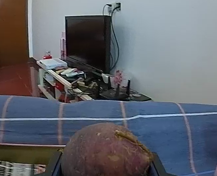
Question: how far away is the point at [200, 49] from the camera in this shot
A rough figure will do. Don't use digits.
Answer: Three feet

Question: how far away is the point at [20, 37] from the camera in this shot
A rough figure will do. Don't use digits.
Answer: Thirteen feet

Question: how far away is the point at [96, 27] from the camera in this shot
A rough figure will do. Don't use digits.
Answer: Five feet

